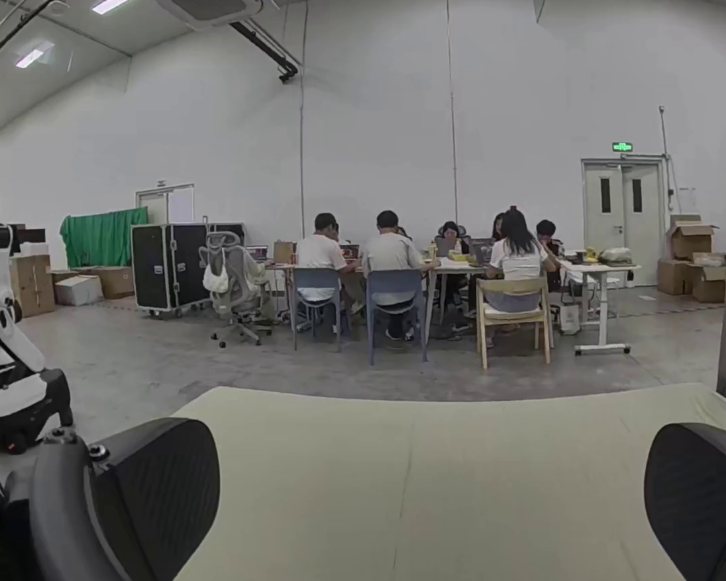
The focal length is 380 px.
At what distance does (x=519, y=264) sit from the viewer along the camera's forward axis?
273.8 centimetres

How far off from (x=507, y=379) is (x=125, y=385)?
303.0 centimetres

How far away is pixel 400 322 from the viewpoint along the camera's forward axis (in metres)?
3.87

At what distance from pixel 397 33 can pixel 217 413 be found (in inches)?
252.48

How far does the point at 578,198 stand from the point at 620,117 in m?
1.65

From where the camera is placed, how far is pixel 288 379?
2.99 meters

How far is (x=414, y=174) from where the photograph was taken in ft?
19.12

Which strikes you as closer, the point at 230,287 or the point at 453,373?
the point at 453,373

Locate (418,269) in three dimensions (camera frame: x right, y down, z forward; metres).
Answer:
(0.466, -0.180, 3.203)

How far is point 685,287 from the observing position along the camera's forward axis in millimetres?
4257

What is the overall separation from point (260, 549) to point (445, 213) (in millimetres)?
5618

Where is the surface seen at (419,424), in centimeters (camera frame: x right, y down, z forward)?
(17.5, 44.8, 122.1)

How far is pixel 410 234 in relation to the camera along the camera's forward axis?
19.688 feet

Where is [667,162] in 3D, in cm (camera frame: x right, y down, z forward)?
(502.3, -203.8, 467.9)

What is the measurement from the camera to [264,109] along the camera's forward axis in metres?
6.30

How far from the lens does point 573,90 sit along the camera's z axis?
491.8 centimetres

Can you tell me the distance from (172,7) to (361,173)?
3.90m

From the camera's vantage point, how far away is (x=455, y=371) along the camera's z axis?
2953mm

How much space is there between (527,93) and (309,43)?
3.95m

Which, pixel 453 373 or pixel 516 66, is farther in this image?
pixel 516 66

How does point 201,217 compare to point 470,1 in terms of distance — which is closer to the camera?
point 470,1

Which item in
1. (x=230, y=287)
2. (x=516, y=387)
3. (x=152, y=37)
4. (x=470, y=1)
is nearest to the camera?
(x=516, y=387)

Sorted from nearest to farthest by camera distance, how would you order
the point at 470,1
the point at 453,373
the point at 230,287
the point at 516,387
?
the point at 516,387
the point at 453,373
the point at 230,287
the point at 470,1
